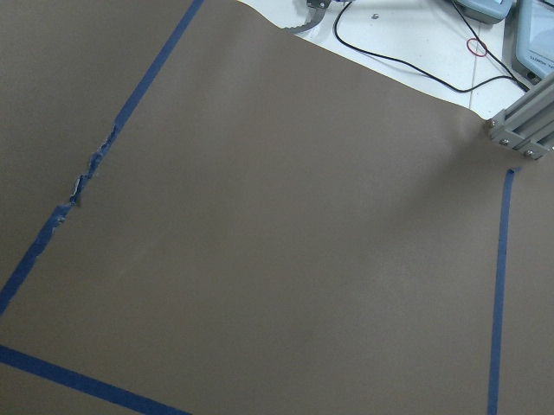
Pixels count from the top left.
Check the photo: how much farther is pixel [433, 33] than pixel [267, 315]? Answer in inches. Digits only.
14.2
Check the photo: how much farther is pixel [376, 172] than pixel [96, 157]? Answer in inches. Digits only.
2.6
Check the photo: how much farther is pixel [518, 174] than pixel [121, 381]? Answer in inches. Digits only.
6.9
What is the distance between pixel [96, 157] and pixel [267, 315], measured point to point? Answer in inches. Digits only.
7.8
Estimate the camera's range to pixel [400, 269]. Answer in inches. Digits only.
14.8
